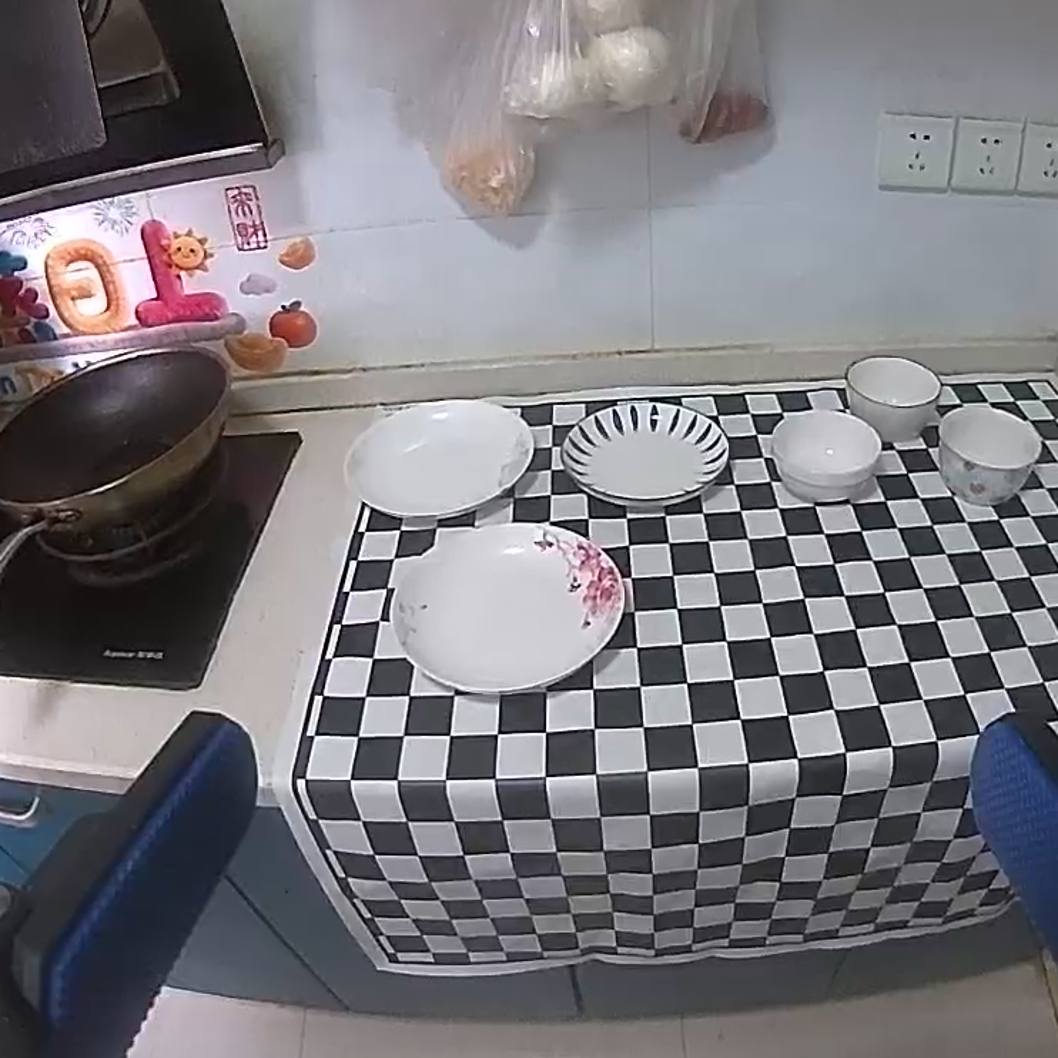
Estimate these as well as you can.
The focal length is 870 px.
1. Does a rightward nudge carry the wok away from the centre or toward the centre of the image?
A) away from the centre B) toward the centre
B
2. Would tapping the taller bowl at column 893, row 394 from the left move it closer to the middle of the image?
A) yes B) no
B
